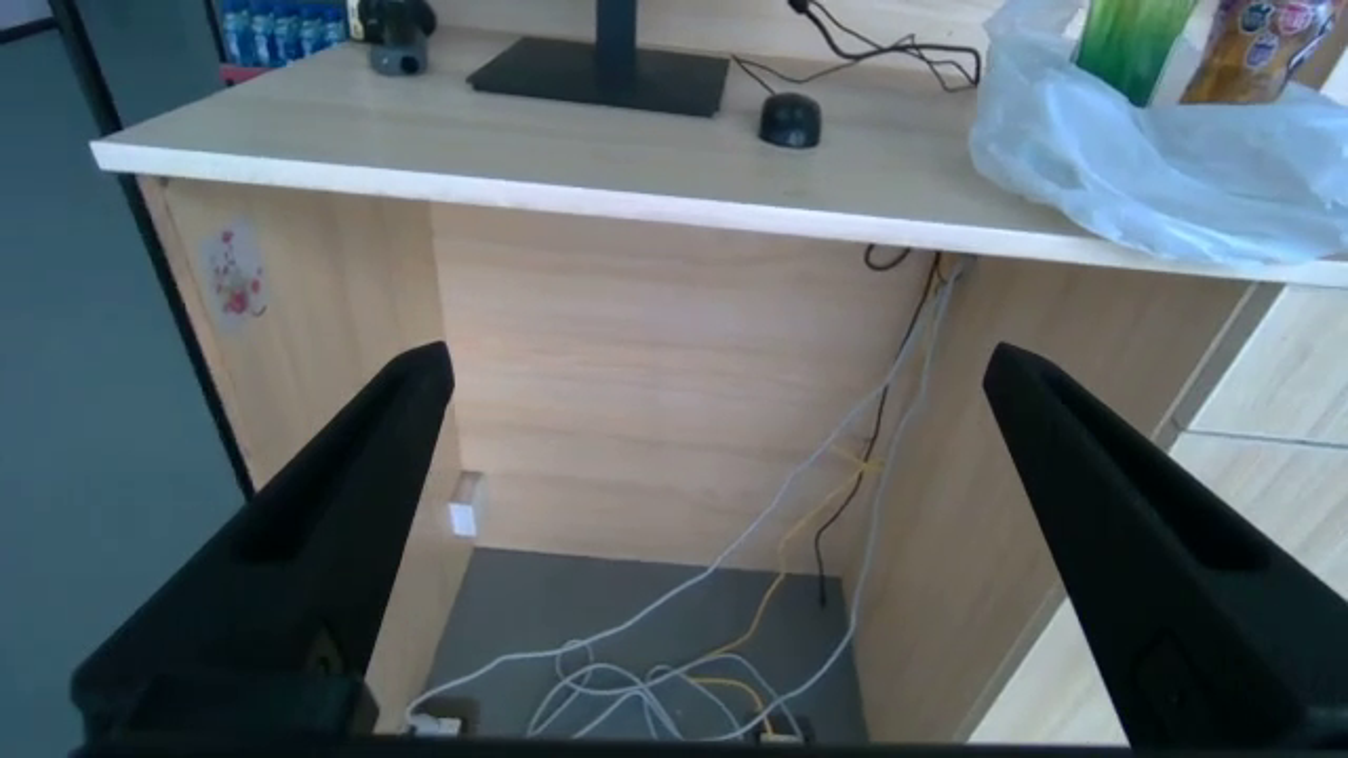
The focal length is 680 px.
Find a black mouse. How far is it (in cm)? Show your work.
Location: (793, 116)
Endpoints: (761, 121), (820, 121)
Apparent span = 820 - 761 = 59 px
True span ≈ 4.7 cm
Depth = focal length × true span / apparent span = 680 × 4.7 / 59 = 54.2 cm
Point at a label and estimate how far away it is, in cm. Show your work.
Location: (232, 255)
Endpoints: (223, 231), (241, 326)
Apparent span = √((241 - 223)² + (326 - 231)²) = 97 px
True span ≈ 8.5 cm
Depth = focal length × true span / apparent span = 680 × 8.5 / 97 = 59.6 cm
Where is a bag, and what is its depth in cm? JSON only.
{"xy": [1201, 182], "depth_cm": 38.6}
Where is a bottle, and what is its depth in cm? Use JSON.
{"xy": [1266, 34], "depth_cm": 45.0}
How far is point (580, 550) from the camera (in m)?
1.325
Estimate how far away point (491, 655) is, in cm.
115.9
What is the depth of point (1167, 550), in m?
0.082
